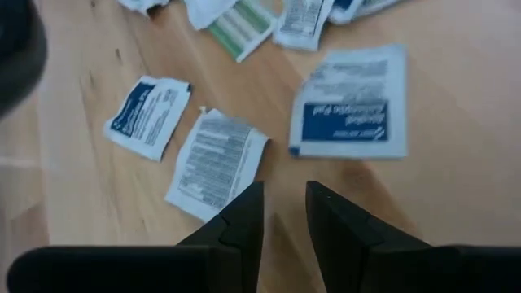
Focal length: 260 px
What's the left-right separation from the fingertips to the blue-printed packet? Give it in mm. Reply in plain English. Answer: Probably 29 millimeters to the right.
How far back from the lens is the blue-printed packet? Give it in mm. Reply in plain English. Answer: I'd say 117 millimeters.
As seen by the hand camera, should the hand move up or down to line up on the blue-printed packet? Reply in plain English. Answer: Go up.
